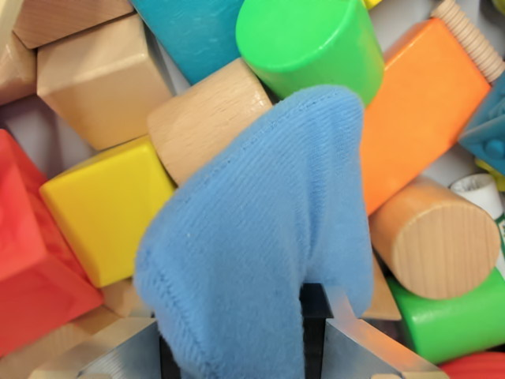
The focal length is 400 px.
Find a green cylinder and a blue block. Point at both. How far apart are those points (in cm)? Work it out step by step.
Green cylinder: pixel (298, 43), depth ≈ 12.6 cm
Blue block: pixel (195, 29), depth ≈ 14.7 cm
Offset across the image ≈ 3.8 cm
Depth offset = 14.7 - 12.6 = 2.1 cm
Straight-line distance = √(offset across the image² + depth offset²) = √(3.8² + 2.1²) = 4.3 cm
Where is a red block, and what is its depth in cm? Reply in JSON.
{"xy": [46, 290], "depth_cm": 13.2}
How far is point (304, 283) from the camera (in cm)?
11.6
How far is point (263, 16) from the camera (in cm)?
13.5
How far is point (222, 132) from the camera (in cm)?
14.2
